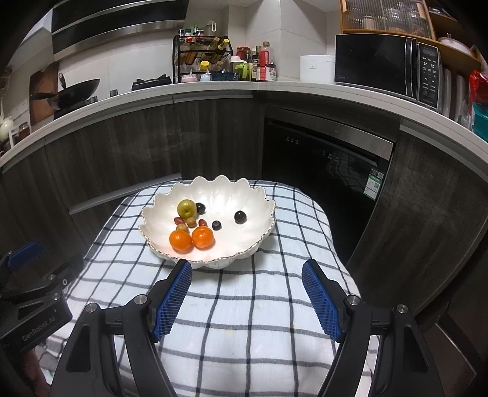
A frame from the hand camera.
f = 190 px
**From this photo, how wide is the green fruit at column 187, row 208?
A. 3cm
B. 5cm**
B

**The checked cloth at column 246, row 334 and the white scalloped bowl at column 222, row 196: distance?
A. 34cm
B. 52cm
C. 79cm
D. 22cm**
A

